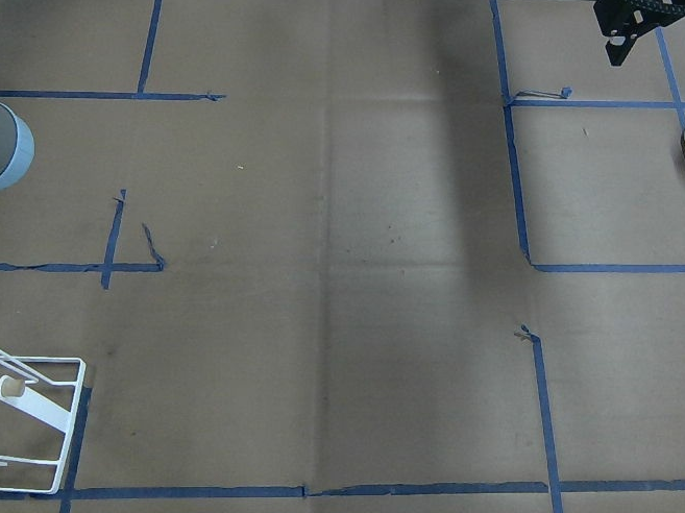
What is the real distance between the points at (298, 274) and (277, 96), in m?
0.26
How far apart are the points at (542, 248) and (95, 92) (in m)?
0.61
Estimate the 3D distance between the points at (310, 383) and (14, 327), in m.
0.33
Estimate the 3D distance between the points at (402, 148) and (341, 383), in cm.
30.7
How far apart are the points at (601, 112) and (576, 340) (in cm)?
32.3
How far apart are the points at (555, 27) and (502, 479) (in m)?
0.62
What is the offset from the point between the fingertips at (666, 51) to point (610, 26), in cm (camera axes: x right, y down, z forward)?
-6.5, -0.9, -6.2
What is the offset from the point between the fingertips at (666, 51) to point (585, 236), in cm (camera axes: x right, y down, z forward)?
1.7, 18.2, 29.9
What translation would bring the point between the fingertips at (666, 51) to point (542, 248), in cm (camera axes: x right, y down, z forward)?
-3.8, 19.6, 29.0
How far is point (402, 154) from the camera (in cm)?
93.9
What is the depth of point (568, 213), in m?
0.91
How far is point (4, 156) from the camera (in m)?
0.61
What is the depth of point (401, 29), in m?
1.04
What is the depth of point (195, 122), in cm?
94.7
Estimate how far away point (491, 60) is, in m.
1.02
